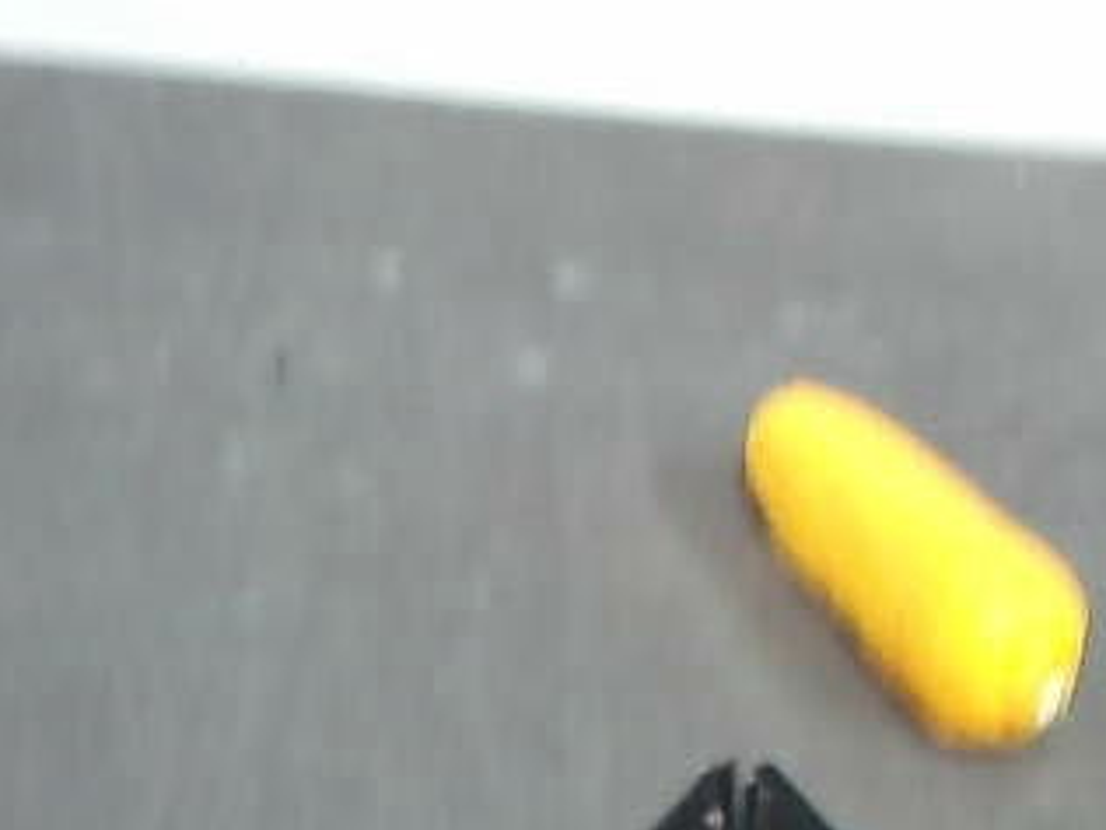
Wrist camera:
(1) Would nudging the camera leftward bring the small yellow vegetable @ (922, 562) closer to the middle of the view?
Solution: no
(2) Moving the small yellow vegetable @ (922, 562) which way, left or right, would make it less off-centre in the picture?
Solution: left
